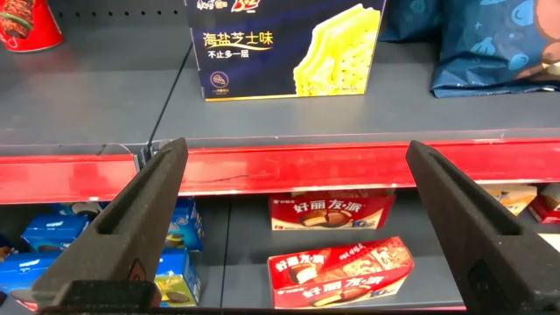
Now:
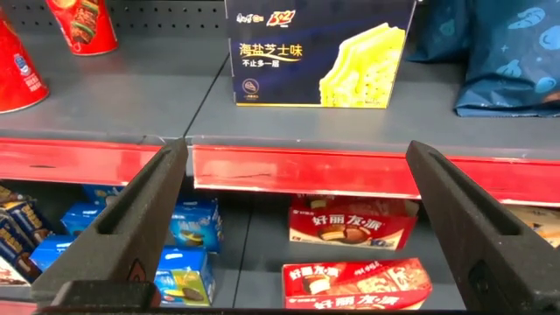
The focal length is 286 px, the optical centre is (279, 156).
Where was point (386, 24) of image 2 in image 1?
[360, 5]
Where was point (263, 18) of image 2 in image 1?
[227, 4]
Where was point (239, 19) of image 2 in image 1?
[200, 6]
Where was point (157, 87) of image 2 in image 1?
[113, 85]
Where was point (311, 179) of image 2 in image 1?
[294, 176]
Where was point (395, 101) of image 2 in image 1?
[372, 85]
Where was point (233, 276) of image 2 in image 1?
[218, 272]
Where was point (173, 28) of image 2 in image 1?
[126, 16]
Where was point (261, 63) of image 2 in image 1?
[228, 54]
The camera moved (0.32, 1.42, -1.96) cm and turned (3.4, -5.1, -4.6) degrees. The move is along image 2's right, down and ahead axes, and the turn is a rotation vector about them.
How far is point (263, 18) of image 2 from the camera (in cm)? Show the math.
Same point in image 1: (227, 4)
Lens distortion: small
With the camera's turn undone = (227, 4) rotated by (-3.4, 5.1, 4.6) degrees = (265, 24)
Parallax in y = 24 − 18 = 6 px, too small to triangulate
Estimated depth ≈ 29.8 cm
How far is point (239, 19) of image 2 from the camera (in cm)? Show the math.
Same point in image 1: (200, 6)
Lens distortion: small
With the camera's turn undone = (200, 6) rotated by (-3.4, 5.1, 4.6) degrees = (240, 25)
Parallax in y = 25 − 19 = 6 px, too small to triangulate
Estimated depth ≈ 29.7 cm
